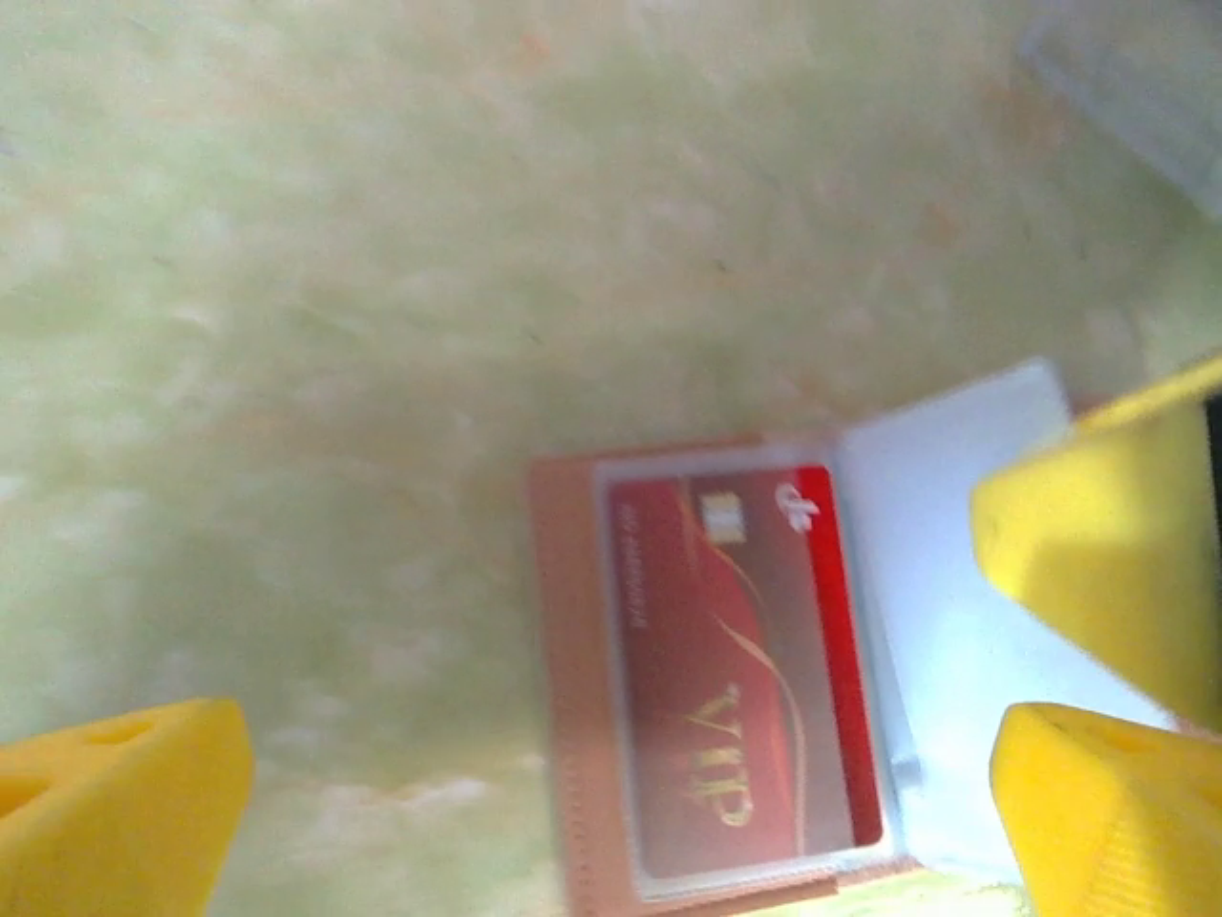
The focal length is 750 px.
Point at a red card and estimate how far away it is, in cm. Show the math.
Location: (749, 763)
Edge pixels: (710, 474), (761, 866)
Span in pixels = √((761 − 710)² + (866 − 474)²) = 395 px
Real span ≈ 8.8 cm
Distance = focal length × real span ÷ span in pixels = 750 × 8.8 ÷ 395 = 16.7 cm
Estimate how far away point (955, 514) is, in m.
0.171
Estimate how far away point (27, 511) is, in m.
0.165
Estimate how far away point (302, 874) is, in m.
0.157
